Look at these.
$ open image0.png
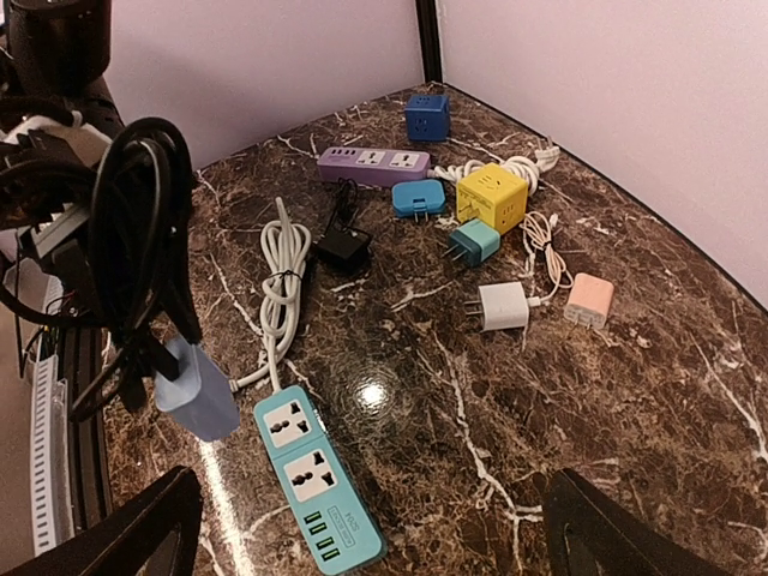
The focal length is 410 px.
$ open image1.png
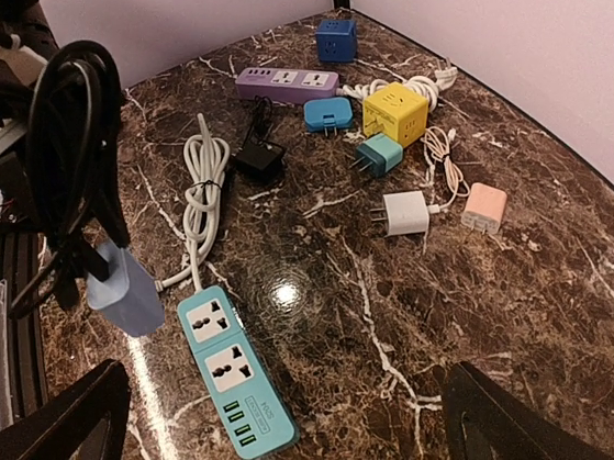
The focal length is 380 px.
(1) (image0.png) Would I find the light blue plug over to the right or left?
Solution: left
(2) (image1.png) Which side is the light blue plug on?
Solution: left
